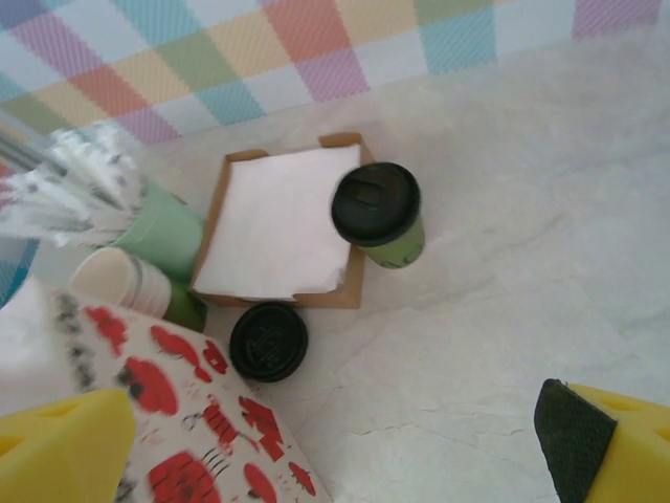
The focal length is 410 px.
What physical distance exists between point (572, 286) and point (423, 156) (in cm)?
23.1

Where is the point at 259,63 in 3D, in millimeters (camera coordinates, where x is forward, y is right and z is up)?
(578, -100, 268)

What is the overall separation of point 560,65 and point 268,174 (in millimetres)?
391

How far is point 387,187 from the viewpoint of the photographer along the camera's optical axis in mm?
378

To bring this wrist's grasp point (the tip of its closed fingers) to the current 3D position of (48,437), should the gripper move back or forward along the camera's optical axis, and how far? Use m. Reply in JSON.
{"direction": "back", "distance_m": 0.026}

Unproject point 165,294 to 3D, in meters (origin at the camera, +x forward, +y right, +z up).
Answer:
(0.457, -0.183, -0.047)

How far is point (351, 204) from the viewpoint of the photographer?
38.6cm

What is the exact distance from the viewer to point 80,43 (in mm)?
569

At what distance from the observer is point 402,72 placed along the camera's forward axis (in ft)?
1.887

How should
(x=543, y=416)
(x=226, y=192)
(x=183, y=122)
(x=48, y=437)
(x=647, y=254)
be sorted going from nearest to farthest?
(x=48, y=437) → (x=543, y=416) → (x=647, y=254) → (x=226, y=192) → (x=183, y=122)

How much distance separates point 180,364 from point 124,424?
0.300 metres

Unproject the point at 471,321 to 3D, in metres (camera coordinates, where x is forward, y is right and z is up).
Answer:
(0.422, 0.146, -0.070)

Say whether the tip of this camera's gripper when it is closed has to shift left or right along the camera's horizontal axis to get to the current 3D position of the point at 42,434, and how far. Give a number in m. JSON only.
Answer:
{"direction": "left", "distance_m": 0.050}

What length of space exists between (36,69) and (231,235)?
41.5 centimetres

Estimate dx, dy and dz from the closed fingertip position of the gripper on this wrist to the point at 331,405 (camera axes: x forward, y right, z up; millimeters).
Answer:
(348, 0, -128)

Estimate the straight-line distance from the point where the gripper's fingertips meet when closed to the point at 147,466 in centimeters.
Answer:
21.4

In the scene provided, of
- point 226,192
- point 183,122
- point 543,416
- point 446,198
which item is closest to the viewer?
point 543,416

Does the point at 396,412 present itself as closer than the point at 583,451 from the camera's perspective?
No

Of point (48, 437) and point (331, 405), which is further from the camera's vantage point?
point (331, 405)

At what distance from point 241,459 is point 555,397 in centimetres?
30.9

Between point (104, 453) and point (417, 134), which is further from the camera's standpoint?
point (417, 134)

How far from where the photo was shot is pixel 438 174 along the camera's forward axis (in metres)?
0.505

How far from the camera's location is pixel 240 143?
664mm

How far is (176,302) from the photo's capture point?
476mm

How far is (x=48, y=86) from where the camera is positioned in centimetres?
64.8

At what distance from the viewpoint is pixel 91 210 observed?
0.446m

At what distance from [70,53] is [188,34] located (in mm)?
191
